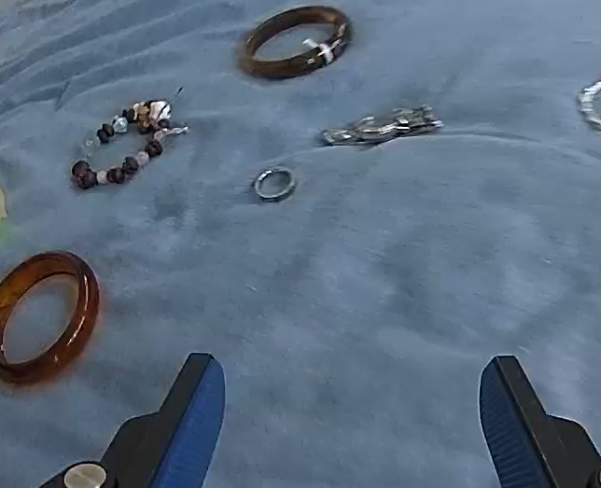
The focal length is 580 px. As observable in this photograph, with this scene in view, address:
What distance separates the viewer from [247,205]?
28.1 centimetres

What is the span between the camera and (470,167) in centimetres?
25.6

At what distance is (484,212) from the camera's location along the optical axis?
236mm

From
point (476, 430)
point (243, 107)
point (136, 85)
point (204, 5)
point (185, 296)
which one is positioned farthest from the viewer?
point (204, 5)

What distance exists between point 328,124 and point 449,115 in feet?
0.215

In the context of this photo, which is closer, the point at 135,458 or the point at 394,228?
the point at 135,458

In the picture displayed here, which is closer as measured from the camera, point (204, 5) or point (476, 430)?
point (476, 430)

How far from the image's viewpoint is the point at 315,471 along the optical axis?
0.618 ft

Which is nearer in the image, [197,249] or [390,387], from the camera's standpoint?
[390,387]

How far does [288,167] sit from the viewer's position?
0.292 m

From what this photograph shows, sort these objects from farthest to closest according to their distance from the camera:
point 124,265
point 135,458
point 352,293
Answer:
point 124,265
point 352,293
point 135,458

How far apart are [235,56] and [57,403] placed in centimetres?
24.7

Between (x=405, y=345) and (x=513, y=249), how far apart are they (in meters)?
0.060

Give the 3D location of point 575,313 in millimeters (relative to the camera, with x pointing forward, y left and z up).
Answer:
(194, -101, -26)

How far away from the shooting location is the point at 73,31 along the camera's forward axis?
47.8cm

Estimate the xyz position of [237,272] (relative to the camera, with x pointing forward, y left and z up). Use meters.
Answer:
(0.255, 0.028, -0.013)

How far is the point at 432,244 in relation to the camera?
234mm

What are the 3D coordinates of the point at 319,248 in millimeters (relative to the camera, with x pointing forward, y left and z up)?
(249, -8, -2)

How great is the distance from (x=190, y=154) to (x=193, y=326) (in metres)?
0.114

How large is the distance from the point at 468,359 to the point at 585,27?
0.238 metres

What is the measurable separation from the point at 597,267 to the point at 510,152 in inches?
2.96

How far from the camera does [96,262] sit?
28.7 cm

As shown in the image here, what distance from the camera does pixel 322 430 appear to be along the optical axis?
19.7cm
